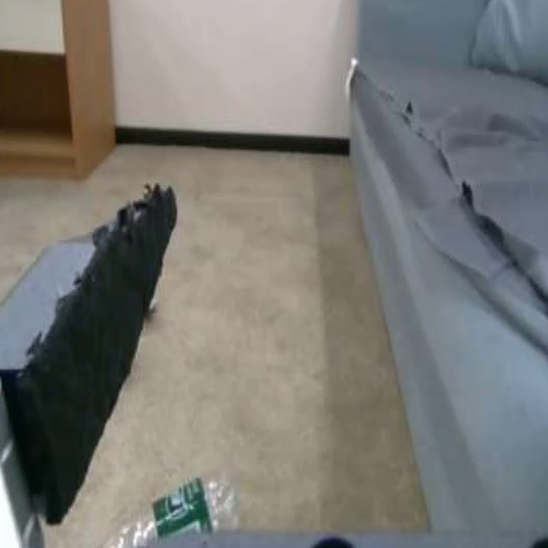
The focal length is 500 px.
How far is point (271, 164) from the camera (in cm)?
168.8
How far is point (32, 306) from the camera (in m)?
0.077
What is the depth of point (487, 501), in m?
0.372
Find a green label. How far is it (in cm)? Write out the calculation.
Location: (183, 511)
Edge pixels: (154, 513), (206, 505)
Size in the image = sqrt((206 - 154)**2 + (513 - 505)**2) = 53 px
Real size ~ 5.4 cm
Depth = focal length * real size / size in the image = 500 * 5.4 / 53 = 50.9 cm
